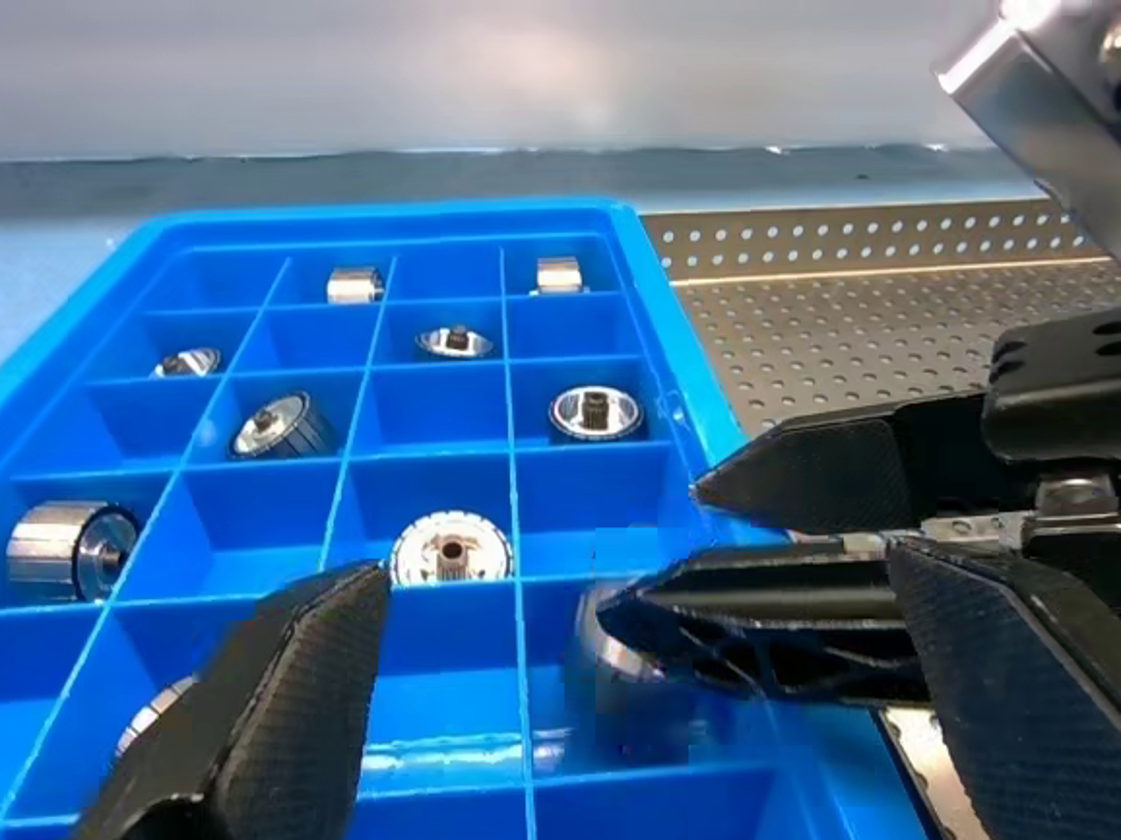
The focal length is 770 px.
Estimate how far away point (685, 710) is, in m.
0.179
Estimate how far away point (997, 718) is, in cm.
7.9
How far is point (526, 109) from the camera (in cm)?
56.2
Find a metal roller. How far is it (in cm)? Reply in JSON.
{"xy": [286, 427], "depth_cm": 25.6}
